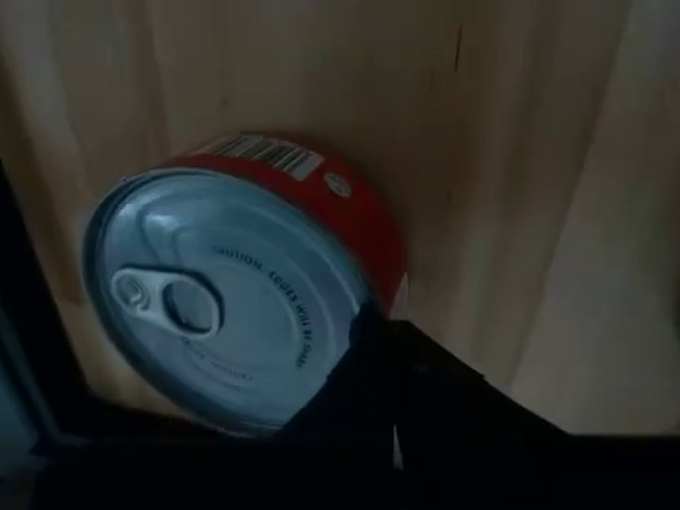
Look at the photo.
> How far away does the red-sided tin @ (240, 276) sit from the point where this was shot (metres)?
0.112 m
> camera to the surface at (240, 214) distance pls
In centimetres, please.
10.3 cm
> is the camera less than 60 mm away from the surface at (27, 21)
no
